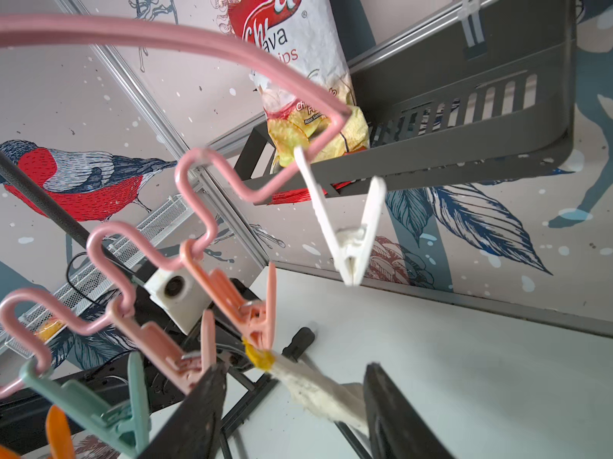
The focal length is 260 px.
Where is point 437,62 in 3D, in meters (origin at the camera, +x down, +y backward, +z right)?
(-0.158, -0.268, 0.132)

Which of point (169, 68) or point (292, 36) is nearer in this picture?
point (292, 36)

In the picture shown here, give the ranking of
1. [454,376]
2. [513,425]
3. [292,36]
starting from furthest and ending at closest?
[454,376]
[513,425]
[292,36]

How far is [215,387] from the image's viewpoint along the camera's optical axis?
8.3 centimetres

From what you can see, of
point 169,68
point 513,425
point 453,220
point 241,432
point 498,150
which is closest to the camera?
point 498,150

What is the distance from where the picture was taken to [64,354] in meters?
0.60

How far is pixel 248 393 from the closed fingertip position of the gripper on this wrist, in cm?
52.8

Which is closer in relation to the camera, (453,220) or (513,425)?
(513,425)

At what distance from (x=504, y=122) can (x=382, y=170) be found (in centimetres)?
9.5

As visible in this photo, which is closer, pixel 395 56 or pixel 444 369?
pixel 395 56

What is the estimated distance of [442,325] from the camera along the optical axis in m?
0.48

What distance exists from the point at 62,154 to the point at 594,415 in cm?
103.4

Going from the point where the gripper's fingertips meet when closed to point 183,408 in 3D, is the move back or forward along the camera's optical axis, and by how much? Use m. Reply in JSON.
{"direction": "back", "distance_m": 0.026}

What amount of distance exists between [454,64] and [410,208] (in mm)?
263

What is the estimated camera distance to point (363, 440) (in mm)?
405

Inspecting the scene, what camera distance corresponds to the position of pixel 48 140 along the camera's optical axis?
0.57 m

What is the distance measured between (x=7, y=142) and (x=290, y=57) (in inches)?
27.19

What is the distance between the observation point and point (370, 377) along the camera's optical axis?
0.08m

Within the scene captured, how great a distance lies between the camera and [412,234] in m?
0.53

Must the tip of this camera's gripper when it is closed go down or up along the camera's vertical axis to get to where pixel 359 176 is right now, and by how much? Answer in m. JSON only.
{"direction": "up", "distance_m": 0.101}

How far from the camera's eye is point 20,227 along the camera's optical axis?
544 mm

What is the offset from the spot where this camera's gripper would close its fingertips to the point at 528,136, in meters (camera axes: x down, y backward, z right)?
(-0.105, -0.074, 0.144)

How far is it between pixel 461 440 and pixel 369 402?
398 millimetres

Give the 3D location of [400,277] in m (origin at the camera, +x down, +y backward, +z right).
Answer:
(0.102, -0.609, 0.215)

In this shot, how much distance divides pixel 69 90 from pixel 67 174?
191 millimetres

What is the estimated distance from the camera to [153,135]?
721 mm

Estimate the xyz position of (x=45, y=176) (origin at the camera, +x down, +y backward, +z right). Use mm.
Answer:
(-117, -569, -615)
